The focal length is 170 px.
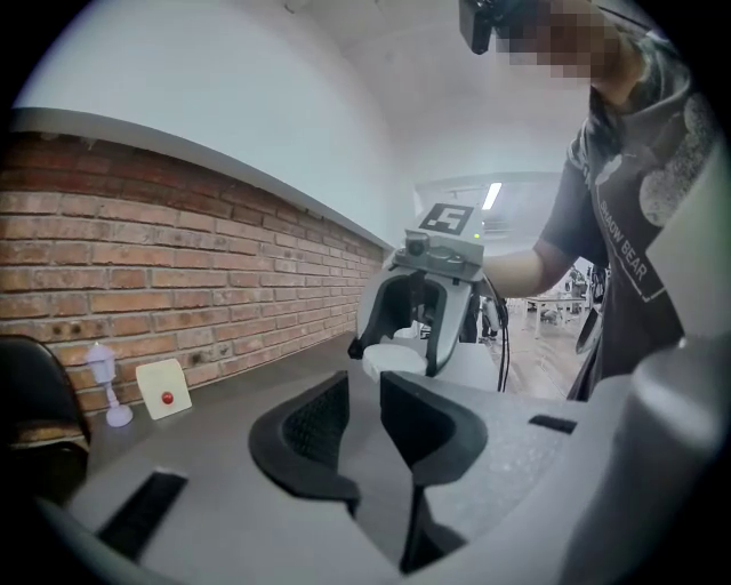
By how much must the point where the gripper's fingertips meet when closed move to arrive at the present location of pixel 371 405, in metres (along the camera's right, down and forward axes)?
(0.012, 0.244, 0.280)

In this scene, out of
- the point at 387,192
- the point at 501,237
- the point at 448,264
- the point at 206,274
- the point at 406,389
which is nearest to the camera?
the point at 406,389

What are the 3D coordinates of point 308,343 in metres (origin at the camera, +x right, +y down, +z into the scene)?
(-0.274, 0.274, 0.815)

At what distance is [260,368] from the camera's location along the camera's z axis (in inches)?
21.63

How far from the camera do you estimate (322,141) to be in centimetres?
68.4

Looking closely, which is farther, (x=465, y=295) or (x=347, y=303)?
(x=347, y=303)

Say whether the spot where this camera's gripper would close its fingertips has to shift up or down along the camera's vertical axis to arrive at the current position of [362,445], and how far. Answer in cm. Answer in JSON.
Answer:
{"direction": "down", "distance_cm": 24.6}

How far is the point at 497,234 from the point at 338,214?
18.250 feet

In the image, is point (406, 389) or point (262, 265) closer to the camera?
point (406, 389)

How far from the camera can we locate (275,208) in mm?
648

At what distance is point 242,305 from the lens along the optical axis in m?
0.53

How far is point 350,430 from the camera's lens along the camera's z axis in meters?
0.30

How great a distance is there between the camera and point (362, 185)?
3.463 ft

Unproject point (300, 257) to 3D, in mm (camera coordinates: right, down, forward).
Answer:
(-299, -148, 785)

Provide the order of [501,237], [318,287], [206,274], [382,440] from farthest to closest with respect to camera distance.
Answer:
[501,237] > [318,287] > [206,274] > [382,440]

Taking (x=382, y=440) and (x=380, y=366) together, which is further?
(x=382, y=440)

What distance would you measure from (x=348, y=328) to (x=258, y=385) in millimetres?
740

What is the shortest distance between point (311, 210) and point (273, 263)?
36.8 cm

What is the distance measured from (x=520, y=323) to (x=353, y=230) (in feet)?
15.59

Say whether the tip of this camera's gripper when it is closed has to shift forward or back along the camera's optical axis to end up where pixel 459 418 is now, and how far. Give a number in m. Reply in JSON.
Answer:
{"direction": "back", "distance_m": 0.059}

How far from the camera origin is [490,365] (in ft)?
1.79

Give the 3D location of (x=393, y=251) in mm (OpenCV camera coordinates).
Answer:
(300, -372, 1700)

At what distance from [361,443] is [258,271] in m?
0.63

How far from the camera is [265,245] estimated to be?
2.025 ft

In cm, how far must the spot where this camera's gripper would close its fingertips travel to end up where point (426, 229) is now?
15.6

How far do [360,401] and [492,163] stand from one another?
2315 millimetres

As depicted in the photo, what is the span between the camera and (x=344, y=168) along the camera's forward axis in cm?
85.6
